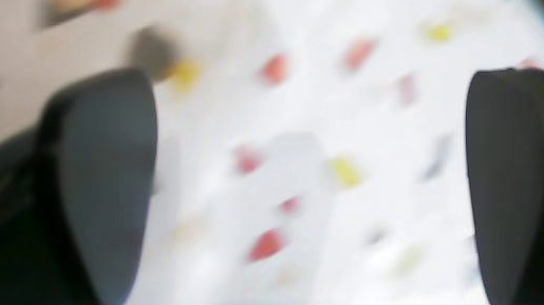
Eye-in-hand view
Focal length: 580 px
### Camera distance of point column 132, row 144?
10.2 cm.

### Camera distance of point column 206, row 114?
15.5 cm.

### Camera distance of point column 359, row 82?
16.5 cm.

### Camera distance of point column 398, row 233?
17.0 cm.

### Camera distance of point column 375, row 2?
16.6 cm.

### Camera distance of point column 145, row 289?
15.2 cm.

